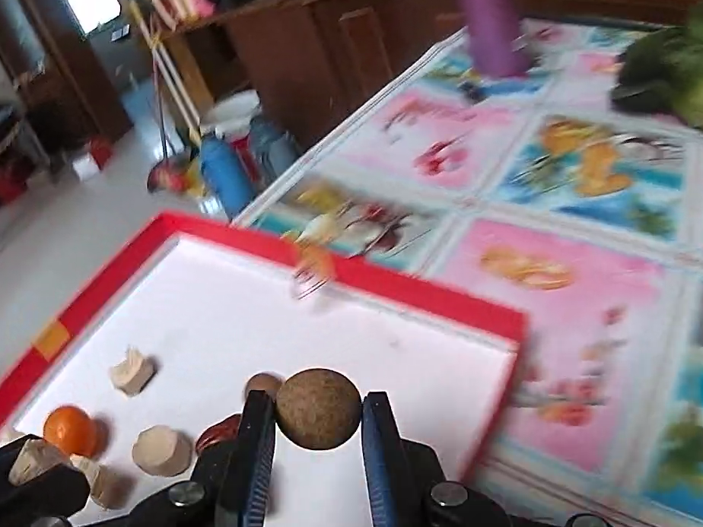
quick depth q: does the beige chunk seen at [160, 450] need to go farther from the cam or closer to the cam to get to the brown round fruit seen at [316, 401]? Closer.
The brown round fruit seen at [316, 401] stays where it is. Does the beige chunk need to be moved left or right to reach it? Right.
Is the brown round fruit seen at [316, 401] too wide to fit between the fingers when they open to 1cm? Yes.
